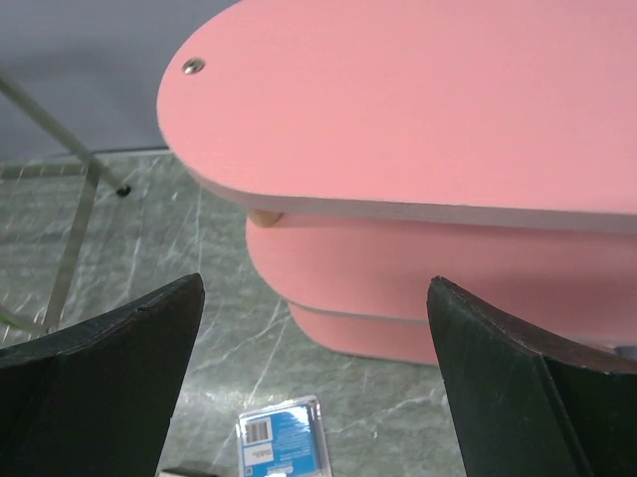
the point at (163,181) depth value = 675 millimetres
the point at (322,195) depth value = 174 millimetres
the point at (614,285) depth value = 301 millimetres
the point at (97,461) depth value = 84 millimetres
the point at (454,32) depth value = 214 millimetres
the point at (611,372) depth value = 57 millimetres
